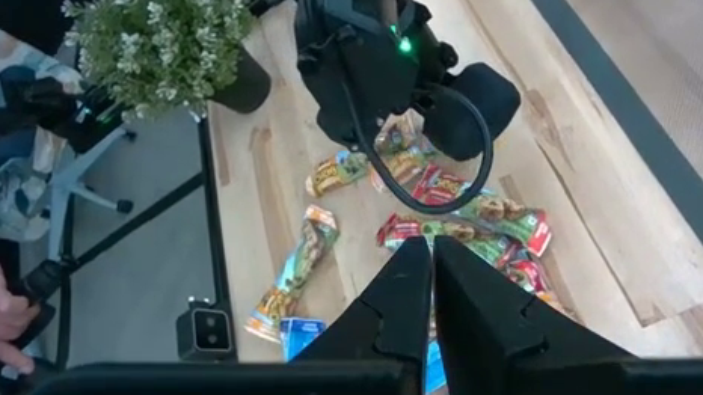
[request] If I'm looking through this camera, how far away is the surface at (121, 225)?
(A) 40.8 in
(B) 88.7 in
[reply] B
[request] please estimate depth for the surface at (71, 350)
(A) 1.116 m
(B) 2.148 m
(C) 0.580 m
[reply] B
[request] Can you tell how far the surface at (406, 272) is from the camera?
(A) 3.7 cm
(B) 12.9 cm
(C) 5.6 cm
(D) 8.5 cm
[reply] D
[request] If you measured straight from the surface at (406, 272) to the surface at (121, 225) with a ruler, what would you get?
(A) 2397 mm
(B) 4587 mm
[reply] A
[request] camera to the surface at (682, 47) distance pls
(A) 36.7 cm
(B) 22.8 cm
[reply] A
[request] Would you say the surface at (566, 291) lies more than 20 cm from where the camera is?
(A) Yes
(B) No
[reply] A
